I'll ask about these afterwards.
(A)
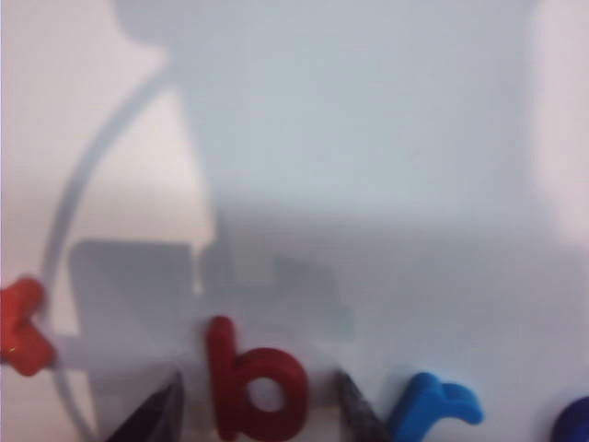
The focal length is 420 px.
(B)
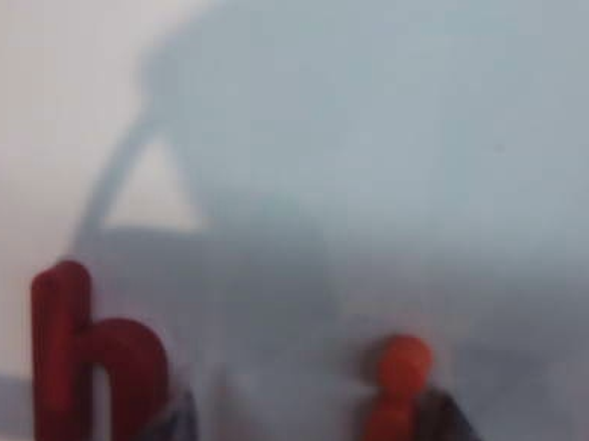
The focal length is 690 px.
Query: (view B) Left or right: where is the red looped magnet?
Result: left
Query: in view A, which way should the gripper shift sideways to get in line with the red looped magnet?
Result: left
